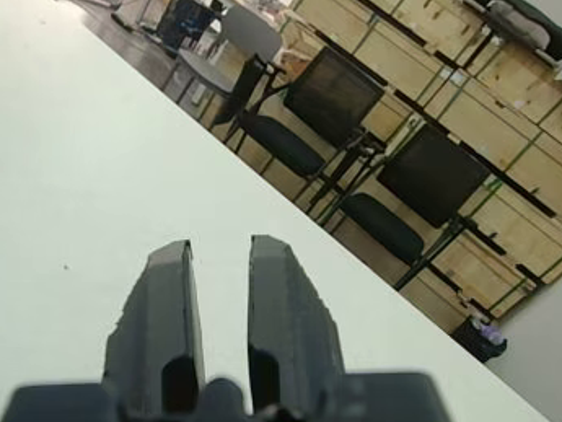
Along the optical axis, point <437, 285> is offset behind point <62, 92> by 2.48 m.
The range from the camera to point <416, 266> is 2.71 m.
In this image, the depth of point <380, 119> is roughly 3.16 m.
